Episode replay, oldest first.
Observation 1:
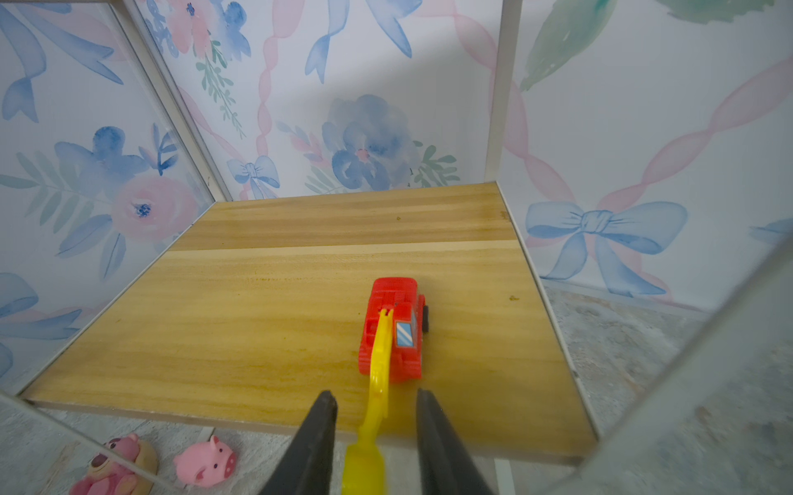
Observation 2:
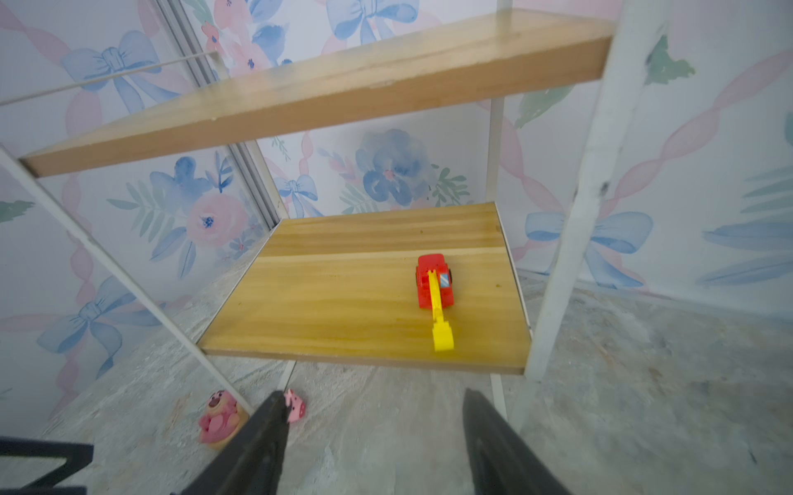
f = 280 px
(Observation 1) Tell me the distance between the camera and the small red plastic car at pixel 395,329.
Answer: Roughly 12.0 cm.
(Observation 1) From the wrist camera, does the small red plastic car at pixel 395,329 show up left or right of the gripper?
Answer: Right.
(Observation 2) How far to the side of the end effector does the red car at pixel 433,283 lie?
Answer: 4.8 cm to the right.
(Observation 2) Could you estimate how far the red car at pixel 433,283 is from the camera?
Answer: Roughly 22.1 cm.
